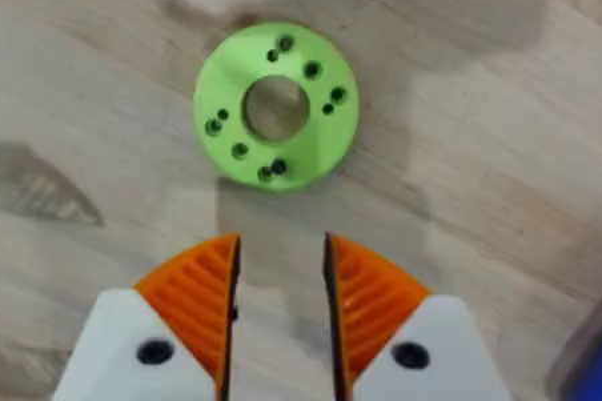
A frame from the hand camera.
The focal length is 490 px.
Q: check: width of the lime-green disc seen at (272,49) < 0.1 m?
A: yes
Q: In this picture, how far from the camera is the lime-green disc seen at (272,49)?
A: It's 24.4 cm away.
